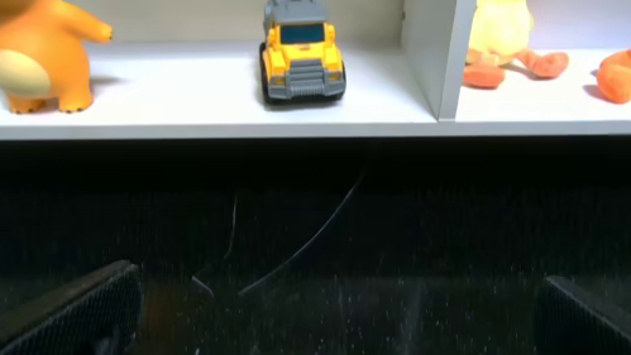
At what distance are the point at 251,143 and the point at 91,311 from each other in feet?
1.231

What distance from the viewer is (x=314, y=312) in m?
0.270

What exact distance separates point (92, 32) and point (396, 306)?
296mm

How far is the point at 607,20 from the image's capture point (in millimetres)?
404

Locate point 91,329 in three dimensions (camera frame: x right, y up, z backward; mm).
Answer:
(-45, -30, -82)

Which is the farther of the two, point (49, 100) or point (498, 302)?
point (49, 100)

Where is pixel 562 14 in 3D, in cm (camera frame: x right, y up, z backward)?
(24.6, 16.3, -40.2)

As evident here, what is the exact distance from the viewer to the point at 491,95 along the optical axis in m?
0.321

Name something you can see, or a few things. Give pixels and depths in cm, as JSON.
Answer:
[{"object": "shelf", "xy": [173, 105], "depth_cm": 31.9}]

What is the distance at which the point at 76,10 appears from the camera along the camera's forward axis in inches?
11.57

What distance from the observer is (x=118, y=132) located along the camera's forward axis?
30.0cm

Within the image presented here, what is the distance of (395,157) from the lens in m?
0.421

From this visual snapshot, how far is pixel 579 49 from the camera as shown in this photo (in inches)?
16.14

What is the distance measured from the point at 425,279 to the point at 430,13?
197mm

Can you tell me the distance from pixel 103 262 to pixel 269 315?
0.460ft

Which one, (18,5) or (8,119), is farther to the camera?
(8,119)

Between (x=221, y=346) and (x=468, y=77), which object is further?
(x=468, y=77)

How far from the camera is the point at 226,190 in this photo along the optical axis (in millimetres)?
382
